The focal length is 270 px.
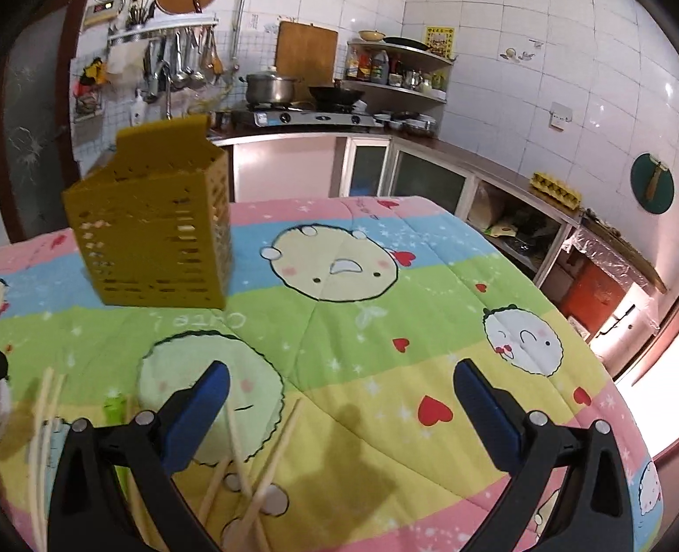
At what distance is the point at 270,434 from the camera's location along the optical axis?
15.3 centimetres

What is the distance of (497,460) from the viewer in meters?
0.060

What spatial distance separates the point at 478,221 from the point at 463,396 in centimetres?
139.7

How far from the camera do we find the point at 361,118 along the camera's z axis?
4.307ft

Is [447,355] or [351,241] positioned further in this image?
[351,241]

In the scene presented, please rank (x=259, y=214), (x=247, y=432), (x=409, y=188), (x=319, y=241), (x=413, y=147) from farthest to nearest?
1. (x=409, y=188)
2. (x=413, y=147)
3. (x=259, y=214)
4. (x=319, y=241)
5. (x=247, y=432)

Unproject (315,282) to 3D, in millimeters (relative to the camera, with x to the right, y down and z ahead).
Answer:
(-24, 7, 275)

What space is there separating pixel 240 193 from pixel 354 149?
637 mm

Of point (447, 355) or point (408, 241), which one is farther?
point (408, 241)

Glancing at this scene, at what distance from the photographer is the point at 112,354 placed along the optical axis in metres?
0.167

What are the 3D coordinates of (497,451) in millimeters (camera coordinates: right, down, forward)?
(50, 56, 62)

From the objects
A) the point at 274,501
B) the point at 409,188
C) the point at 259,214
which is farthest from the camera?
the point at 409,188

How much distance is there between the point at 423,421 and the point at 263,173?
3.932ft

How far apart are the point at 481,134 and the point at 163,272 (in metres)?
1.964

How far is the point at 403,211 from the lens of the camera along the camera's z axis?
0.426 metres

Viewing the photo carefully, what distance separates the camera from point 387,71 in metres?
1.494

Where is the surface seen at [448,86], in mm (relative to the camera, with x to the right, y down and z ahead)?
(786, -1385, 1498)

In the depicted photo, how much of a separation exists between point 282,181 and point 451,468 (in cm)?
129.8

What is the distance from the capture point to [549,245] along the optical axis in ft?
3.563

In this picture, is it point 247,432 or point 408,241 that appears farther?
point 408,241

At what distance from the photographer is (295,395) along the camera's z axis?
0.179 meters

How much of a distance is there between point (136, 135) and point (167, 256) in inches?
5.32

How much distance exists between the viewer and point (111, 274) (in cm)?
19.2
